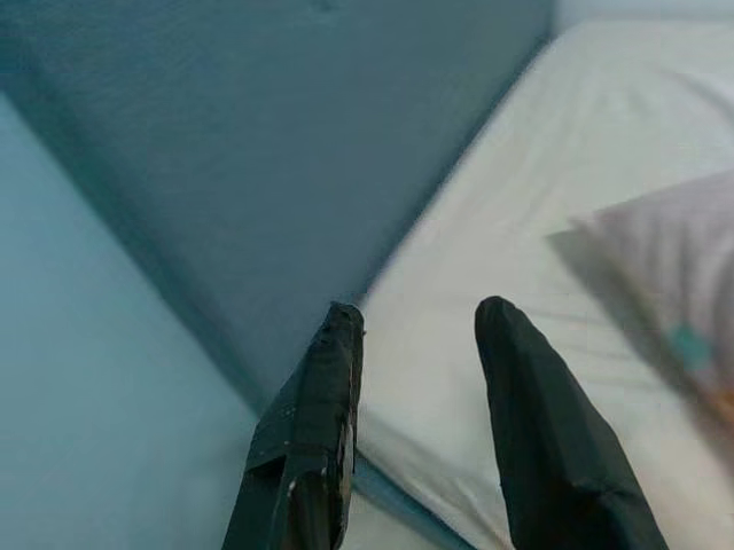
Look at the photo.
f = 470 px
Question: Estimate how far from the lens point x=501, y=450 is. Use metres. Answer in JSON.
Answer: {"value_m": 0.078}

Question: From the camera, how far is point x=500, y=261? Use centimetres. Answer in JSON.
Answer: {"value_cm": 52.8}

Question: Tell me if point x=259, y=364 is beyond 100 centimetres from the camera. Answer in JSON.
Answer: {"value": false}

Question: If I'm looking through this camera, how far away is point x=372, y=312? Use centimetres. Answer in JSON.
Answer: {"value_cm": 52.2}

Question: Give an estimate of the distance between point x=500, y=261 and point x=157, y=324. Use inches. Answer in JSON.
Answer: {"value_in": 14.3}

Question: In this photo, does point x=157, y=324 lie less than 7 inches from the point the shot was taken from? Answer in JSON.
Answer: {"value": false}

